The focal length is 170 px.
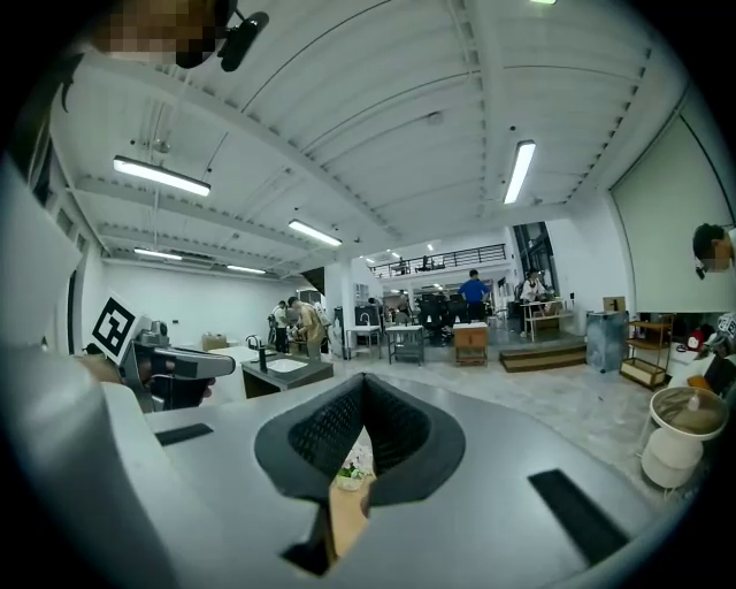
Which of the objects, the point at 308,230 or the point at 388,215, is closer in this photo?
the point at 308,230

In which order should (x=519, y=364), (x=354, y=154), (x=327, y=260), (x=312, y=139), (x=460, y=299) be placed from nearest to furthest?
(x=312, y=139) → (x=354, y=154) → (x=519, y=364) → (x=460, y=299) → (x=327, y=260)

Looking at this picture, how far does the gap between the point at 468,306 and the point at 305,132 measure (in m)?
4.031

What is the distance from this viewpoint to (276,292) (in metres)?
5.490

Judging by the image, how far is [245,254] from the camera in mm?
4078

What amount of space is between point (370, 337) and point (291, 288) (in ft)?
11.599

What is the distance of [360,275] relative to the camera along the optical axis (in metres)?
4.859

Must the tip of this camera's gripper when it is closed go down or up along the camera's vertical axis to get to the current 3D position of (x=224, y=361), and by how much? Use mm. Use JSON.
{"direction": "down", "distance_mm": 48}

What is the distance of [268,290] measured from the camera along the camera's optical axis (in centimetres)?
532.4

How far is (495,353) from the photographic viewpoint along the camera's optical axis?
2816mm

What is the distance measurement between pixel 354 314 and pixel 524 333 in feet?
13.404

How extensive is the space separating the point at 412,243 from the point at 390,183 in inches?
70.67

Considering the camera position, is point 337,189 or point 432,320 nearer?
point 337,189

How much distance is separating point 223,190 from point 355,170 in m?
1.859

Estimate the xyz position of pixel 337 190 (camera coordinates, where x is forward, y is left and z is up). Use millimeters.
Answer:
(2059, 401, 1277)

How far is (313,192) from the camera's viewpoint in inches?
87.71

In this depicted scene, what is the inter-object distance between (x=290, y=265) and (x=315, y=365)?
4.453 meters

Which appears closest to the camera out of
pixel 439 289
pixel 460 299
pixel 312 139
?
pixel 312 139

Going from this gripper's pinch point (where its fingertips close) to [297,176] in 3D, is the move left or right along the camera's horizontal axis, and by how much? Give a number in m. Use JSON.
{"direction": "left", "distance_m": 0.885}

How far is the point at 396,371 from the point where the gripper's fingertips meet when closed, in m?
3.339

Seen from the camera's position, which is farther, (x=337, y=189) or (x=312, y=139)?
(x=337, y=189)

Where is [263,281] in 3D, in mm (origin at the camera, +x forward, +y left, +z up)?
(5252, 3469, 249)

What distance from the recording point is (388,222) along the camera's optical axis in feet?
10.780

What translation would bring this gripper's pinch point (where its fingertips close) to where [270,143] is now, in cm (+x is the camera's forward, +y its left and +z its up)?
(110.8, 91.2, 142.4)

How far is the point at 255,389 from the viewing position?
1384 mm

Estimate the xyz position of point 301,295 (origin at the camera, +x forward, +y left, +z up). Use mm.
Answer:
(5728, 2284, -217)

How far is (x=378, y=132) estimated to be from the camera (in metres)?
1.375
